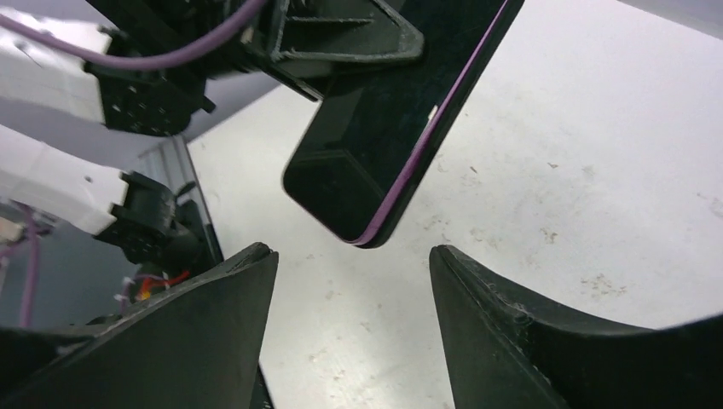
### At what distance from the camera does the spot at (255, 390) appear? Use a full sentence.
The z-distance from the camera to the spot at (255, 390) is 40.8 cm.

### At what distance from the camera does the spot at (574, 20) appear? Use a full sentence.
The z-distance from the camera to the spot at (574, 20) is 56.0 cm.

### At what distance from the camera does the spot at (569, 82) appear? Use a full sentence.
The z-distance from the camera to the spot at (569, 82) is 50.1 cm.

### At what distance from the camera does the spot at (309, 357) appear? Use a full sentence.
The z-distance from the camera to the spot at (309, 357) is 40.9 cm.

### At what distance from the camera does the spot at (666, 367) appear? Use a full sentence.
The z-distance from the camera to the spot at (666, 367) is 4.2 cm.

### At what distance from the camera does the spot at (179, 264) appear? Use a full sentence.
The z-distance from the camera to the spot at (179, 264) is 49.8 cm.

